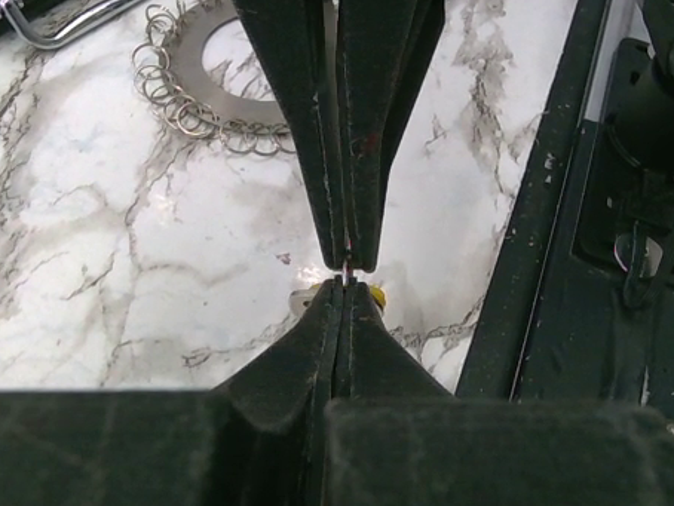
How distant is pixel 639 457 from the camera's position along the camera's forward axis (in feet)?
0.10

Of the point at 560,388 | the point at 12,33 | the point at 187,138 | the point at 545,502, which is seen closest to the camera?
the point at 545,502

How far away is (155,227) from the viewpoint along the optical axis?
323 mm

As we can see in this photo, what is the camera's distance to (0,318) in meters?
0.29

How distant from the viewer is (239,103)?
14.35 inches

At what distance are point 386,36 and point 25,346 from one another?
25.5cm

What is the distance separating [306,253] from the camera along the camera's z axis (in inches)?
12.62

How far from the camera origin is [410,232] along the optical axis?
330mm

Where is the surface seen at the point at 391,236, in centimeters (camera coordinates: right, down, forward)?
(3.1, -0.9, 32.8)

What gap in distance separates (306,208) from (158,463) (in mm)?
303

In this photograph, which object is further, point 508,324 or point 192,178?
point 192,178

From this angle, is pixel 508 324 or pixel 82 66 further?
pixel 82 66

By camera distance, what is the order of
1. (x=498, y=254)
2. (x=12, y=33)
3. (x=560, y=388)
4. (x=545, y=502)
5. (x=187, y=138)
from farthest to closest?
1. (x=12, y=33)
2. (x=187, y=138)
3. (x=498, y=254)
4. (x=560, y=388)
5. (x=545, y=502)

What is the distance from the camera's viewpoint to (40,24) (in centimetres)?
39.0

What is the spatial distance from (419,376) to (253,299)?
22.6cm

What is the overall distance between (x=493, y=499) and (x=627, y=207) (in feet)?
1.15

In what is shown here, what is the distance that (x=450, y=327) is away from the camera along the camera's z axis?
0.30m

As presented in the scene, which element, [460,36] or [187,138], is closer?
[187,138]

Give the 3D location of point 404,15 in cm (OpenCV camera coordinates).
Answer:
(1.2, -4.4, 10.4)

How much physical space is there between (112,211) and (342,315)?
0.801ft

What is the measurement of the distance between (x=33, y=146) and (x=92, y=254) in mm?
85

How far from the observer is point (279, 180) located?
342mm

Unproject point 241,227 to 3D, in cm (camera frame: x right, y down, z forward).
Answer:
(-5.3, -1.4, 32.5)
